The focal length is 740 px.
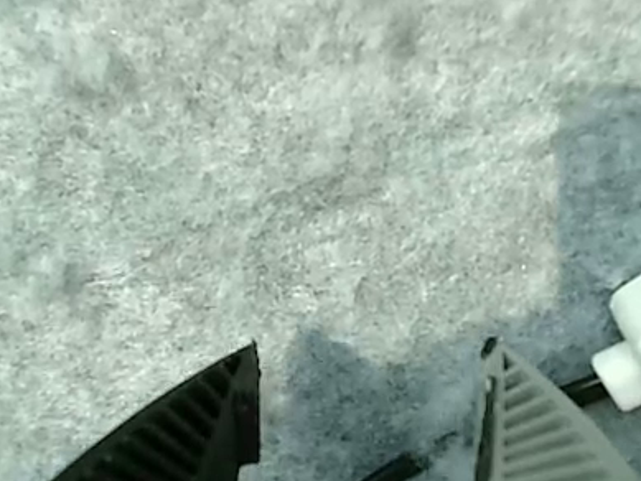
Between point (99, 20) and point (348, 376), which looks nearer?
point (99, 20)

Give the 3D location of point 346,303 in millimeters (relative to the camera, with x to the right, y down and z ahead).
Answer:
(5, 12, 137)

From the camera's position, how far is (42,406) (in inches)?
5.70

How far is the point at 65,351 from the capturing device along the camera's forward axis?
0.140 metres

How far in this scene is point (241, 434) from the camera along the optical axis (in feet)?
0.393

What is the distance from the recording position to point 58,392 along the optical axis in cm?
14.4

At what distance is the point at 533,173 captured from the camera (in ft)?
0.422

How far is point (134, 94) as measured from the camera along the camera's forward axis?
0.123 meters

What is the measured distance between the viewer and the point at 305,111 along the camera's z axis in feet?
0.407

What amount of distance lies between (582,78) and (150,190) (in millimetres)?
74

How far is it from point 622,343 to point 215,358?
0.075 m

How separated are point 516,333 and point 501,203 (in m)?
0.026

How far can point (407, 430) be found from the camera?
5.82 inches

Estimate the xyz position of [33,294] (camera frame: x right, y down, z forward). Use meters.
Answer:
(-0.053, 0.010, 0.136)

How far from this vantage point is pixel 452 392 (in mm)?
144

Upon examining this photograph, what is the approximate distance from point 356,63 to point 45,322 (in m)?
0.074

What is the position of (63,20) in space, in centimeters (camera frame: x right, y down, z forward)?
(-4.1, -3.5, 11.9)

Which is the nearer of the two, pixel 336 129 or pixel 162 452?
pixel 162 452
